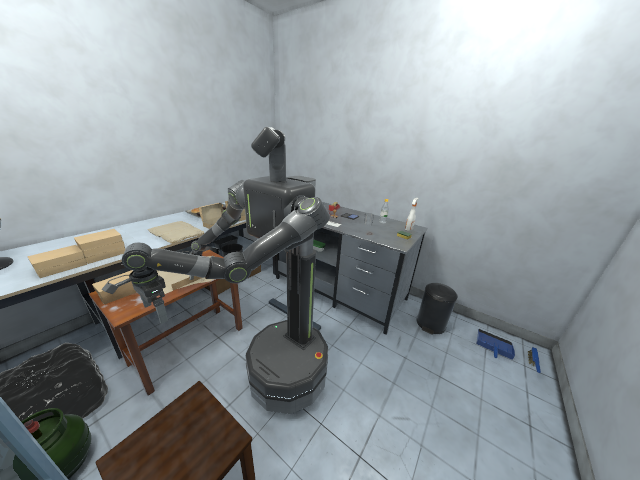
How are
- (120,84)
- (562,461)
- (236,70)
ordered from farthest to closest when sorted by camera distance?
1. (236,70)
2. (120,84)
3. (562,461)

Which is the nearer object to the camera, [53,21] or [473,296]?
[53,21]

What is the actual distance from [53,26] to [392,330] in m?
3.06

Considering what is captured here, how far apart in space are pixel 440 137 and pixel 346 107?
3.092ft

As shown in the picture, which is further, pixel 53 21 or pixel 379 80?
pixel 379 80

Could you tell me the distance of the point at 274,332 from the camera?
5.293 feet

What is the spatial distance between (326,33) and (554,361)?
3394 mm

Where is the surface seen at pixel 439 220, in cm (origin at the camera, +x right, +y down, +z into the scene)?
(108.5, -17.7, 213.9)

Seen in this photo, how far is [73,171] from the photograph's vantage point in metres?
1.62

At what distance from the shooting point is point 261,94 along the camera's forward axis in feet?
8.62

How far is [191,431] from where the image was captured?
922mm

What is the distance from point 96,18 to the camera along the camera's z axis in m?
1.51

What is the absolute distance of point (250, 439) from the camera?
35.80 inches

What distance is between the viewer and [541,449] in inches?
51.10

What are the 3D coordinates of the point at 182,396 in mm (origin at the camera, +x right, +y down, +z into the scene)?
(-606, 690, 1038)

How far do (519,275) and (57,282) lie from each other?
10.091 feet

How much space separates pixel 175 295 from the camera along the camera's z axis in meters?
1.39

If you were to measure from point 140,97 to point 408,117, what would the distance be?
2143 mm

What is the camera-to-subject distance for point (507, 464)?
1.23 m

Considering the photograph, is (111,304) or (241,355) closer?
(111,304)

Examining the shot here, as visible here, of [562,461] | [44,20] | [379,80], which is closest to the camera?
[562,461]

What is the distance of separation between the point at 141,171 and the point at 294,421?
215.9cm

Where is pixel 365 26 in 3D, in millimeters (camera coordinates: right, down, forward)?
(387, -1816, 2004)
